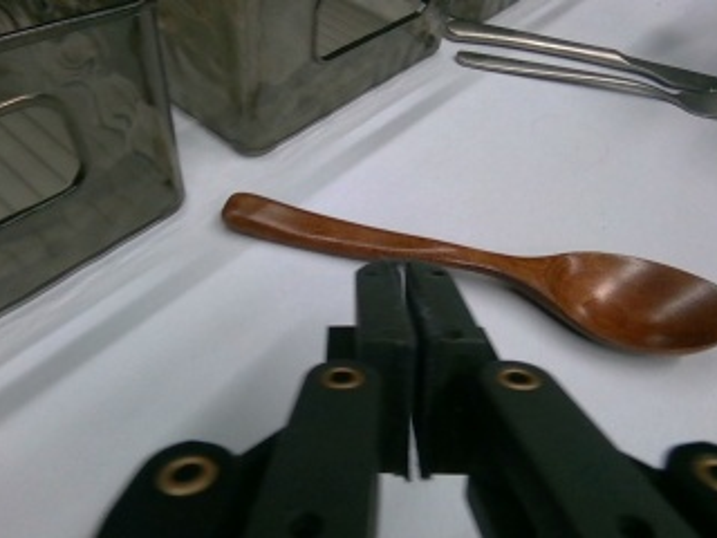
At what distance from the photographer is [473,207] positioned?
0.681 ft

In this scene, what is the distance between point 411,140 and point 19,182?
156mm

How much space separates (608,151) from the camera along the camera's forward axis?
0.246 metres

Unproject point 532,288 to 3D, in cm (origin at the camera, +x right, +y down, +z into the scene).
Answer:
(6.1, 0.7, 17.2)

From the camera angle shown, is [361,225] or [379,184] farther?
[379,184]

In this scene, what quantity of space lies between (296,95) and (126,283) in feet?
0.330

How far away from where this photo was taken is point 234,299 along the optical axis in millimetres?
165

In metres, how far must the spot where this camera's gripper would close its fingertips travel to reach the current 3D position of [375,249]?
0.066

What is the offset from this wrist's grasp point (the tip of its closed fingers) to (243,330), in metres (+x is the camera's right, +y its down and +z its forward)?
(-0.047, 0.013, 0.045)

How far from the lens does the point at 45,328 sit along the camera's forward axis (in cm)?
14.9

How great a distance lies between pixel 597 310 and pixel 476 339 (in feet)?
0.376

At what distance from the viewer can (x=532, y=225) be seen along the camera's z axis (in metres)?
0.206

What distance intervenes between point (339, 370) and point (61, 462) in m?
0.101

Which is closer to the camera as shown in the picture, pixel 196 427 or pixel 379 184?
pixel 196 427

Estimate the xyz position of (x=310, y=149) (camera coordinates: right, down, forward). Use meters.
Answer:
(-0.021, -0.053, 0.216)

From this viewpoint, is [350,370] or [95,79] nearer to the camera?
[350,370]

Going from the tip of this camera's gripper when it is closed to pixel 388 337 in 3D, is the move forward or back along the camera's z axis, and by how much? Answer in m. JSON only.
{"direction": "back", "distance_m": 0.037}

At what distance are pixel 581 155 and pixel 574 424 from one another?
21.1 cm

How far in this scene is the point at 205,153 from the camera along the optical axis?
20.5cm

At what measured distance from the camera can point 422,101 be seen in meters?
0.249

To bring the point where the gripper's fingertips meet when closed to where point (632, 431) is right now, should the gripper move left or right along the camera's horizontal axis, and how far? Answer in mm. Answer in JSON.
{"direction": "right", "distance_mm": 79}

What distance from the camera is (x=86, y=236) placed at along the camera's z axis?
156 mm

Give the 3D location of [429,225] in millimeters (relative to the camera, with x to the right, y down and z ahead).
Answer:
(29, -18, 197)

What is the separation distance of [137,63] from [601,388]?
0.176 m

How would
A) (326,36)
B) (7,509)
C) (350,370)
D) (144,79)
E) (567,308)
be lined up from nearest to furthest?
(350,370)
(7,509)
(144,79)
(567,308)
(326,36)

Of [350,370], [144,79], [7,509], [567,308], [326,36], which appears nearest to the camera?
[350,370]

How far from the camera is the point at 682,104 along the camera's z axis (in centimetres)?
28.0
